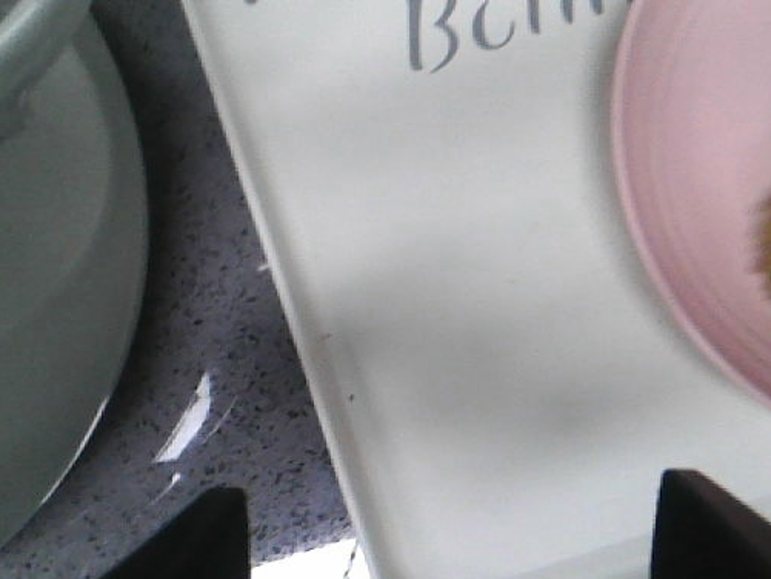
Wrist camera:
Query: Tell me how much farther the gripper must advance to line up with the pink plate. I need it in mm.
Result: 162
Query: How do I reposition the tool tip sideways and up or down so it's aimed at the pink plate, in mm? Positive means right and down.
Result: (92, -59)
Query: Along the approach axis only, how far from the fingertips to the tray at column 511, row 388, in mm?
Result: 120
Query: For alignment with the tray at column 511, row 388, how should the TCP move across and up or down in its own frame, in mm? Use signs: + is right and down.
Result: (23, 33)
